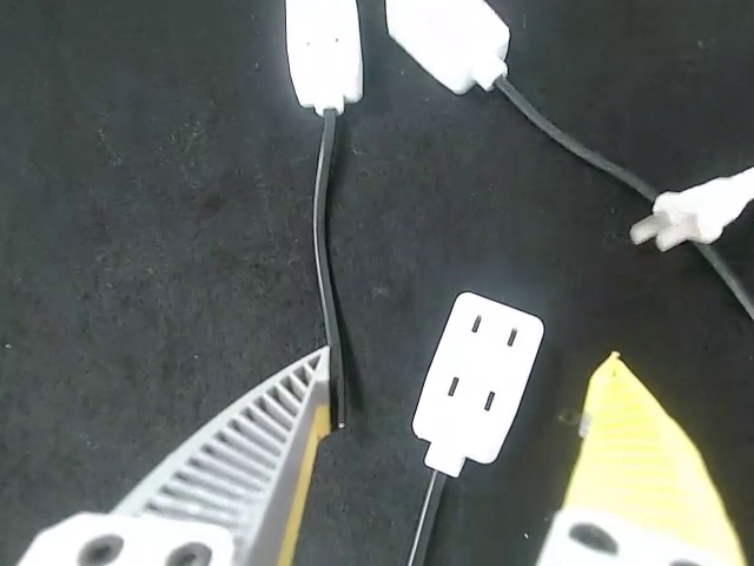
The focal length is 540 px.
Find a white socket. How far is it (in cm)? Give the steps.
Position in the image: (478, 395)
Edges: (442, 472), (504, 304)
Span in pixels = √((504 - 442)² + (472 - 304)²) = 179 px
True span ≈ 5.6 cm
Depth = focal length · true span / span in pixels = 540 · 5.6 / 179 = 16.9 cm
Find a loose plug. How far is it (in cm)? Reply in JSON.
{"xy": [694, 212], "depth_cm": 17.4}
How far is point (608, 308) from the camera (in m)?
0.188
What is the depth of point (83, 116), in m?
0.235
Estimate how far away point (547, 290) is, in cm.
19.2
